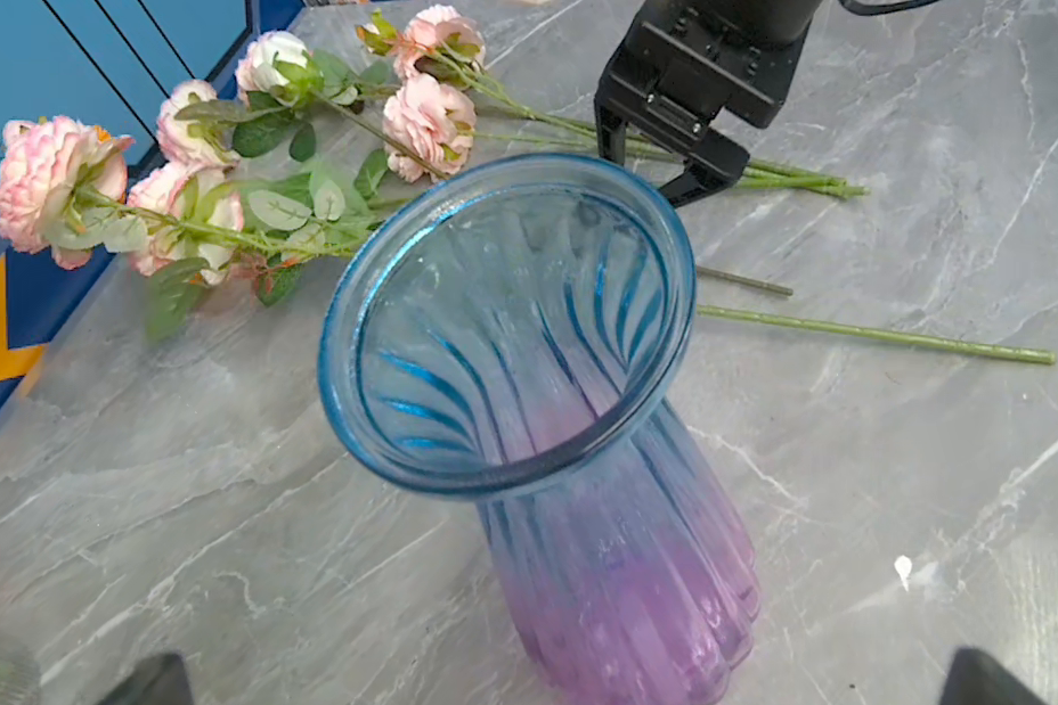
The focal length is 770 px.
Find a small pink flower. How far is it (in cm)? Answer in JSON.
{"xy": [59, 154], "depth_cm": 43.7}
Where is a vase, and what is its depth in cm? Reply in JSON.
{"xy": [509, 320], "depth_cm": 23.7}
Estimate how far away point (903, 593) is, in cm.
33.4
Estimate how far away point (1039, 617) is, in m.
0.316
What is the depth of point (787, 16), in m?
0.297
